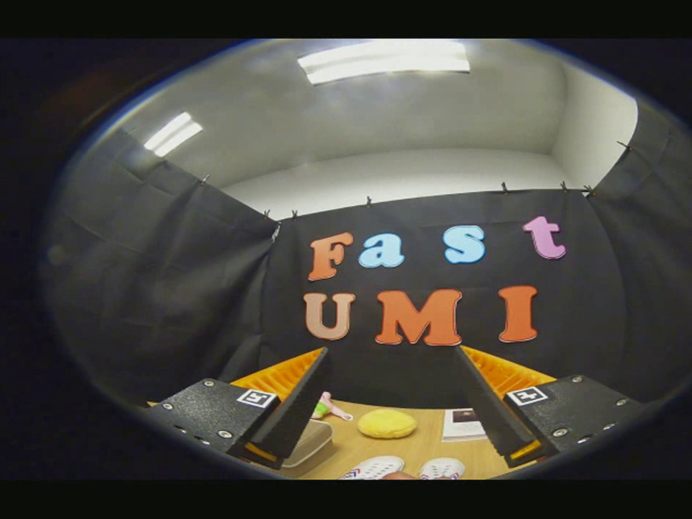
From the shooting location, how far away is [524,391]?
5.6 cm

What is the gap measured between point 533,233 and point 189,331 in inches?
56.70

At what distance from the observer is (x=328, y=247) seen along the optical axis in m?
1.009

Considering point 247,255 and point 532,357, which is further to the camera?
point 247,255

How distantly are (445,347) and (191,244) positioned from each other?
106.3 cm

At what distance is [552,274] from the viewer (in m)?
0.552

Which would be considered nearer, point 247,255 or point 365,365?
point 365,365

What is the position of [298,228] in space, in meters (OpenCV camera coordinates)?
(-0.247, -0.167, 1.152)

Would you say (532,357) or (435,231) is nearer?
(532,357)

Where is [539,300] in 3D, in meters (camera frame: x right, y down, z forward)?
(0.682, 0.120, 0.550)

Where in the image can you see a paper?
(463, 424)

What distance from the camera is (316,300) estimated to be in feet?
3.083

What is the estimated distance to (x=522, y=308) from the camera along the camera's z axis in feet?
1.880

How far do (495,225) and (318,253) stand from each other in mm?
774

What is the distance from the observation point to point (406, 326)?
743 mm

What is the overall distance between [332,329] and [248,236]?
634 millimetres

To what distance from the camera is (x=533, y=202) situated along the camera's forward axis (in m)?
0.672

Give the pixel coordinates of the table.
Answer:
[424, 451]

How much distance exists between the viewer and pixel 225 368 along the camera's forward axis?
0.830 m

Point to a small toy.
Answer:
[327,408]

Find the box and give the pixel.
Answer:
(308, 447)
